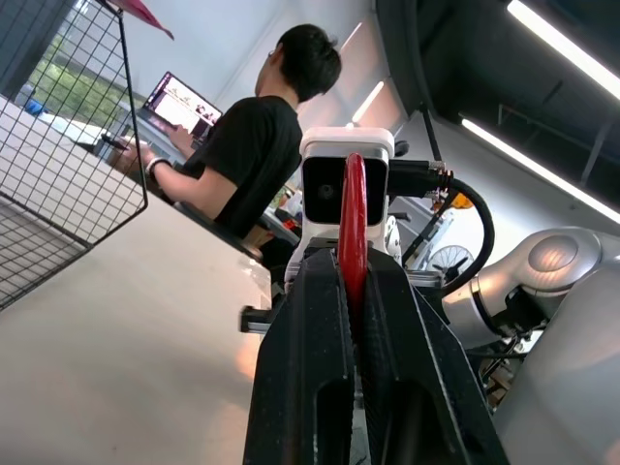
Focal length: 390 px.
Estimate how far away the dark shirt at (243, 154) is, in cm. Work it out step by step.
True size ≈ 23.7 cm
Edge pixels: (211, 130), (282, 185)
Size in pixels = √((282 - 211)² + (185 - 130)²) = 90 px
Distance from the camera = focal length · true size / size in pixels = 390 · 23.7 / 90 = 102.7 cm
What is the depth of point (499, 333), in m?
0.330
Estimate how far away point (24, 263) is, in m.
0.292
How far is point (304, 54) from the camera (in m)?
1.016
